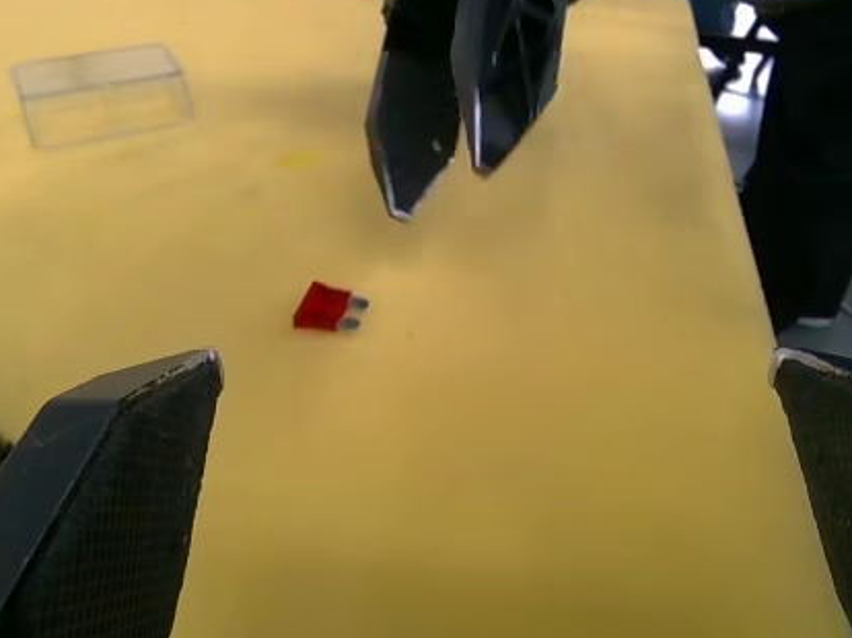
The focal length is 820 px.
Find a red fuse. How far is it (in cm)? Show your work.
Position in the image: (328, 305)
Edge pixels: (300, 302), (359, 321)
Span in the image = √((359 − 300)² + (321 − 302)²) = 62 px
Physical span ≈ 1.9 cm
Distance = focal length × physical span ÷ span in the image = 820 × 1.9 ÷ 62 = 25.1 cm
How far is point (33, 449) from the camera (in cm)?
7.0
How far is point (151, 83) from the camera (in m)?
0.353
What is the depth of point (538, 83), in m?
0.211
